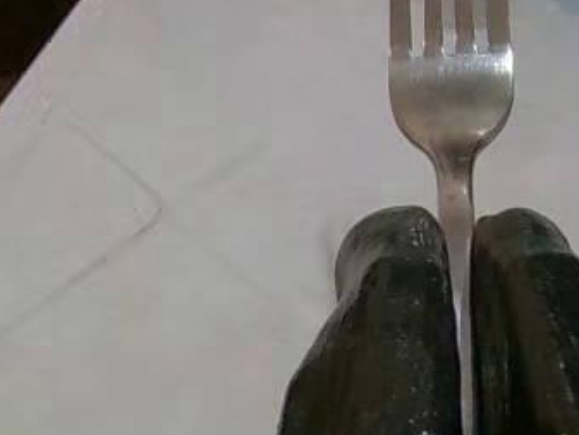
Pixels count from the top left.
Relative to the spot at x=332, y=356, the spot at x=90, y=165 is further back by twenty centimetres.
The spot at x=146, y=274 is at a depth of twenty-two centimetres.
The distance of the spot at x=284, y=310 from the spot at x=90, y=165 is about eleven centimetres.
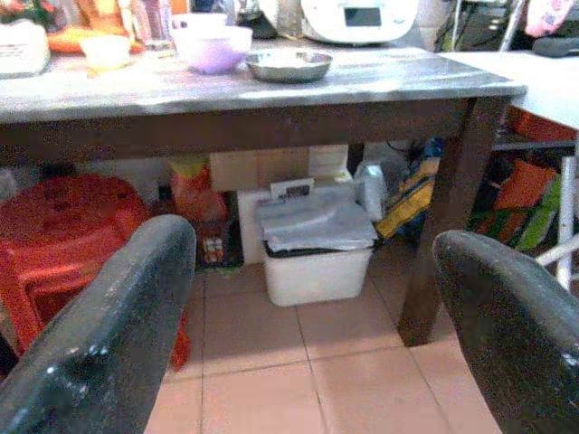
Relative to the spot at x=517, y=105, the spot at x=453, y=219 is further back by fourteen centimetres.
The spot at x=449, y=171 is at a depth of seventy-three centimetres.
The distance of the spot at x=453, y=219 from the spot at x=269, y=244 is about forty-seven centimetres.
